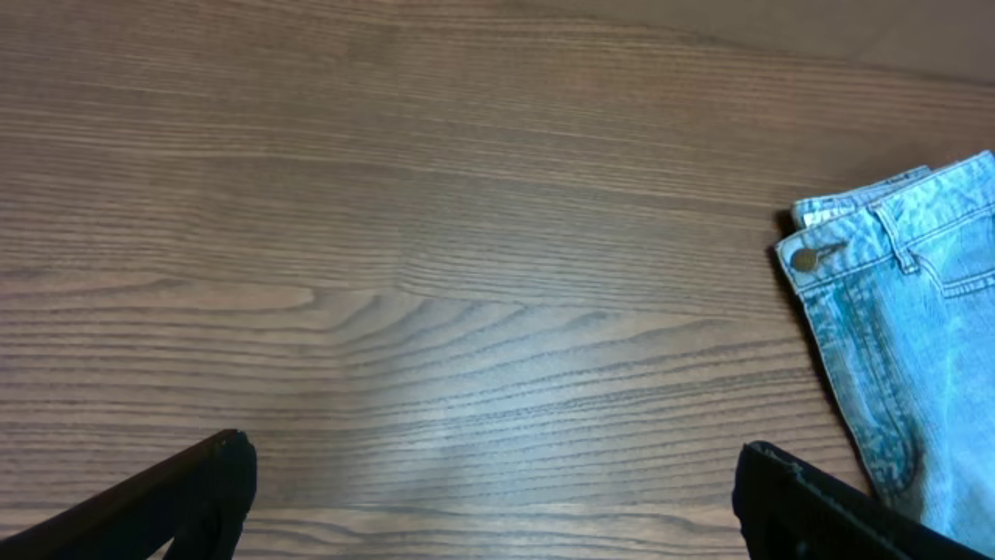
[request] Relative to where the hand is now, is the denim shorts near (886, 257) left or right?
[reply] Pretty sure it's right.
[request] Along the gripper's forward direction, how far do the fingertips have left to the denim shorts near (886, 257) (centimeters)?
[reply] The denim shorts near (886, 257) is 25.6 cm ahead.
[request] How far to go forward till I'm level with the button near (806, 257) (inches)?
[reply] The button near (806, 257) is 10.4 in ahead.
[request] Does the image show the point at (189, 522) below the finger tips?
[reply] Yes.
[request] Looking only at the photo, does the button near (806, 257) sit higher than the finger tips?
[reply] Yes.
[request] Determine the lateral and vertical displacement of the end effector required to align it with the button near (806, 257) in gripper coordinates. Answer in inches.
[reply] In the end effector's frame, pointing the fingers straight at the button near (806, 257) calls for a shift of 8.8 in right and 2.8 in down.
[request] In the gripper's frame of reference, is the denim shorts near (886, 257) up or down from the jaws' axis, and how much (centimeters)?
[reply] In the gripper frame, the vertical correction needed to align with the denim shorts near (886, 257) is 6.8 cm down.
